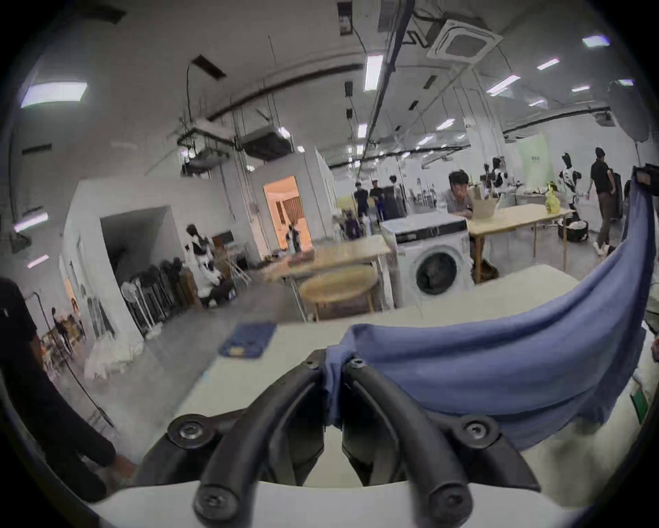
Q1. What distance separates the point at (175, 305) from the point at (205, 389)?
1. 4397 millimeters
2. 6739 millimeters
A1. 1

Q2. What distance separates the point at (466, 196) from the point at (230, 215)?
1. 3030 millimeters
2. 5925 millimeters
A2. 2

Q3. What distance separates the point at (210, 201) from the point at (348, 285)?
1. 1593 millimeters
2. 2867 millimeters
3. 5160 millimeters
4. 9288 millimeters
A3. 3

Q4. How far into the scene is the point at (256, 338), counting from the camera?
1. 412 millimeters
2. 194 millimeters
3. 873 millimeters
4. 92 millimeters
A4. 3

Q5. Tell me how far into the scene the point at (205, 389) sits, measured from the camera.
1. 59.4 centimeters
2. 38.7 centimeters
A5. 1

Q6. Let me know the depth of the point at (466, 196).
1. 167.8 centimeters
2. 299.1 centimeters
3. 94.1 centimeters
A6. 1

